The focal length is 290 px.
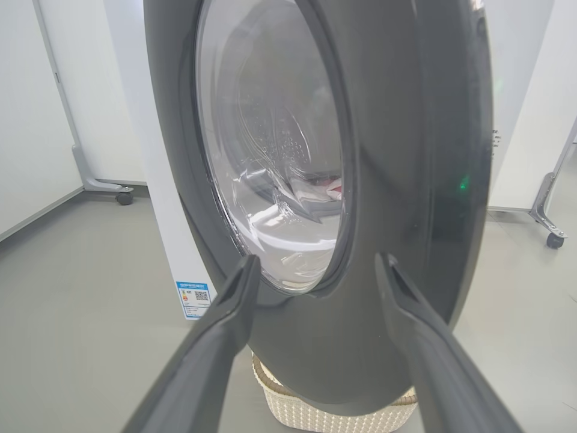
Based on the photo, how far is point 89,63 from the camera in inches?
40.65

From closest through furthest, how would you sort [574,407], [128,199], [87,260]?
[574,407]
[87,260]
[128,199]

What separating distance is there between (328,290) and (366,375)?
5.4 cm

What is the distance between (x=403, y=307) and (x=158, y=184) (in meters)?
0.517

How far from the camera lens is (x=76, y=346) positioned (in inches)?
25.63

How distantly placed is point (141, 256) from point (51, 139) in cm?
56.3

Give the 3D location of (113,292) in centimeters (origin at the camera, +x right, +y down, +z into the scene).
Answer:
(-46.3, 20.4, 80.4)

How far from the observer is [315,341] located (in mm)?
188

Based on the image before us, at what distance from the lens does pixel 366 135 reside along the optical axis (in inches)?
4.58

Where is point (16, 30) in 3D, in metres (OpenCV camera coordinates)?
(-0.816, -0.558, 0.915)

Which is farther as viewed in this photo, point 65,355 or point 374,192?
point 65,355

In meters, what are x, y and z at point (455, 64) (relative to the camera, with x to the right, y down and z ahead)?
(0.052, -0.047, 0.088)

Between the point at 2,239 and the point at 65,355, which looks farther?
the point at 2,239

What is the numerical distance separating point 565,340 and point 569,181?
1537 mm

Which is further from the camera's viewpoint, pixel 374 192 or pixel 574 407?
pixel 574 407

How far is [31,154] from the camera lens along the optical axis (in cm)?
102.6

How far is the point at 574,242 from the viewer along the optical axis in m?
1.023

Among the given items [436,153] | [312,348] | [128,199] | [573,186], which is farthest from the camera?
[573,186]

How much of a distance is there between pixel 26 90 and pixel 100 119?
8.48 inches

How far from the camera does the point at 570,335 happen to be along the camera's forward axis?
2.100 ft

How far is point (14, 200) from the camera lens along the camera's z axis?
0.990m

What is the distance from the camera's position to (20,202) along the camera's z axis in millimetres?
1014

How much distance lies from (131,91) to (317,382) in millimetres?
471
